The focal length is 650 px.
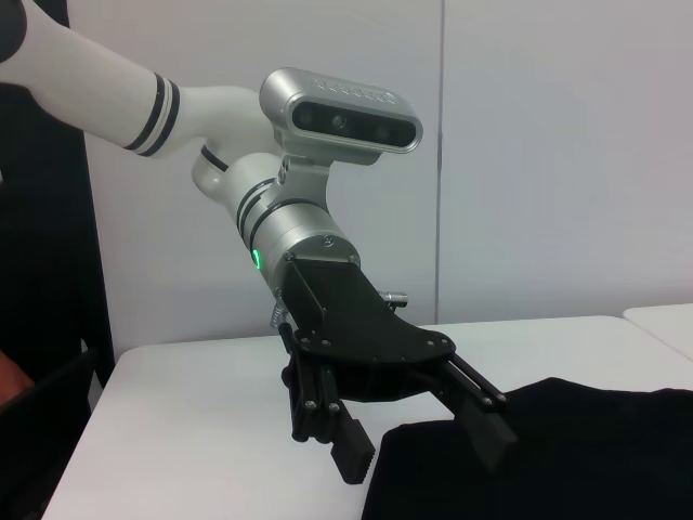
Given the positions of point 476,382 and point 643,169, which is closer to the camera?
point 476,382

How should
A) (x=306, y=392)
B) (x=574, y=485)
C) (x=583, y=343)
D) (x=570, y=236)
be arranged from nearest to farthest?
(x=306, y=392) < (x=574, y=485) < (x=583, y=343) < (x=570, y=236)

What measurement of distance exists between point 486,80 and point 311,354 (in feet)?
1.803

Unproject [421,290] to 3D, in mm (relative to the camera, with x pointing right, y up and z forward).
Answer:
(89, -37, 851)

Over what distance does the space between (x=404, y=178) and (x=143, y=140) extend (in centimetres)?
40.4

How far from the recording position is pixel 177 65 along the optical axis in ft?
2.392

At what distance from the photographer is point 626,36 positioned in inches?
30.16

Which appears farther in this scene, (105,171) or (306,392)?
(105,171)

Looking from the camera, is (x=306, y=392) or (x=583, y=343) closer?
(x=306, y=392)

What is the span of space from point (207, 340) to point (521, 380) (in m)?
0.393

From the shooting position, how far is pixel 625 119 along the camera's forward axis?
2.613ft

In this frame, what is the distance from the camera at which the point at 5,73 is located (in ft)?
1.302

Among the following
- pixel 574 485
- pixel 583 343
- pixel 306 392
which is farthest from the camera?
pixel 583 343

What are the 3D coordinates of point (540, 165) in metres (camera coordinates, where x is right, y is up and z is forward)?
(0.230, 0.119, 0.808)

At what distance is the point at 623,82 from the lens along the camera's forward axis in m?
0.783

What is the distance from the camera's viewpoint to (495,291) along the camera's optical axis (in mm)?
858

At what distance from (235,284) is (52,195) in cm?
23.2

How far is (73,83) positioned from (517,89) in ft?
1.718

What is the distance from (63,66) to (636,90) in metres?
0.643

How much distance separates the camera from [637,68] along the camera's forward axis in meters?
0.779

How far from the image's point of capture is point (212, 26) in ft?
2.380

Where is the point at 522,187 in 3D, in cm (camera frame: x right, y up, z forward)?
(21.0, 9.2, 81.6)

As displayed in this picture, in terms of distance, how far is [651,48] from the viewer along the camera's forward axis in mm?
772
